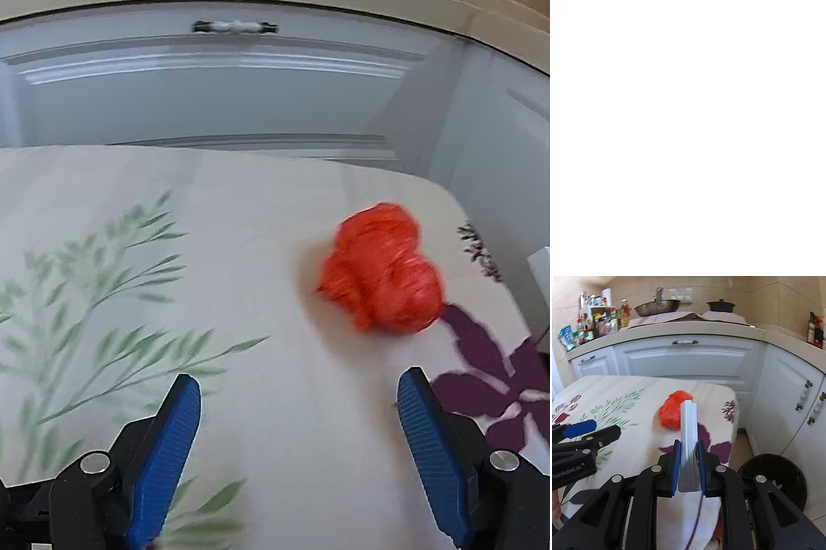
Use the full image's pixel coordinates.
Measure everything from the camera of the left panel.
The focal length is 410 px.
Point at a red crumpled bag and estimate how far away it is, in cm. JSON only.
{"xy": [379, 276], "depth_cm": 19.6}
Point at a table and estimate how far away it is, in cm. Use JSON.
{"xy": [78, 206], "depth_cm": 26.0}
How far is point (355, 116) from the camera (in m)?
0.647
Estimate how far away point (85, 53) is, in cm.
43.4
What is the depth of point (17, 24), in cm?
35.9
